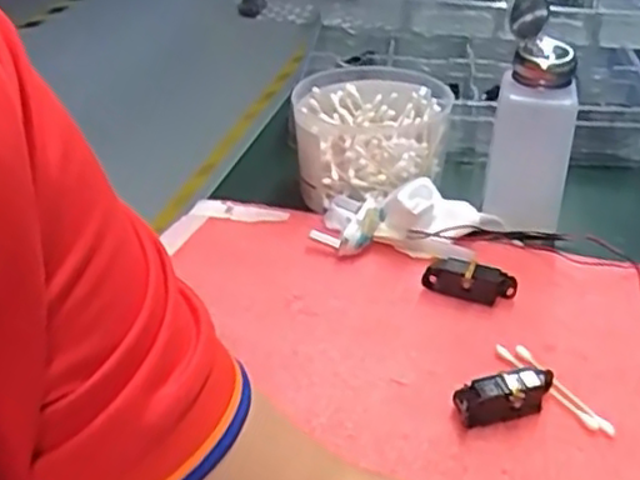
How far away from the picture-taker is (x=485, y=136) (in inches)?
24.41

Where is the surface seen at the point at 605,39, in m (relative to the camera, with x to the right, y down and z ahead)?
(0.268, -0.188, 0.710)

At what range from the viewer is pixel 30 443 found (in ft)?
0.756

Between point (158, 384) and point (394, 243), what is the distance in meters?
0.290

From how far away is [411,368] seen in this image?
425mm

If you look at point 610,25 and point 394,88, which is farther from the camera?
point 610,25

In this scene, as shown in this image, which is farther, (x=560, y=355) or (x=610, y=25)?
(x=610, y=25)

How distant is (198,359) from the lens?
0.260 m

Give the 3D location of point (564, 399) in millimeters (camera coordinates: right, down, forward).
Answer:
(130, 85, 404)

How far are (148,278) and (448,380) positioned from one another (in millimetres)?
213

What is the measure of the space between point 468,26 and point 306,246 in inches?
14.26

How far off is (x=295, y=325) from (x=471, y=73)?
1.108 feet

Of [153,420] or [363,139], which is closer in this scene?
[153,420]

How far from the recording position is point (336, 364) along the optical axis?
429 millimetres

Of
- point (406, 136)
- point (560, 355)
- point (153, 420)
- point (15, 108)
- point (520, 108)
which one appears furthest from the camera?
point (406, 136)

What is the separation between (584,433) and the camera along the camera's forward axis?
1.273 ft

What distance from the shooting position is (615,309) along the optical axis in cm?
45.9

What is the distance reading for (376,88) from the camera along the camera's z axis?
0.599m

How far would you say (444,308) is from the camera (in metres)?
0.470

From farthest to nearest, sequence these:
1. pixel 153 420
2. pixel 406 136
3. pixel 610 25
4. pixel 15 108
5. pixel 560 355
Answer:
1. pixel 610 25
2. pixel 406 136
3. pixel 560 355
4. pixel 153 420
5. pixel 15 108

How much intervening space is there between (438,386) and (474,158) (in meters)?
0.275

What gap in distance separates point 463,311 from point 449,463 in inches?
4.51

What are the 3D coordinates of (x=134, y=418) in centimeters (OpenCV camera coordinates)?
(-5.6, 5.4, 23.6)
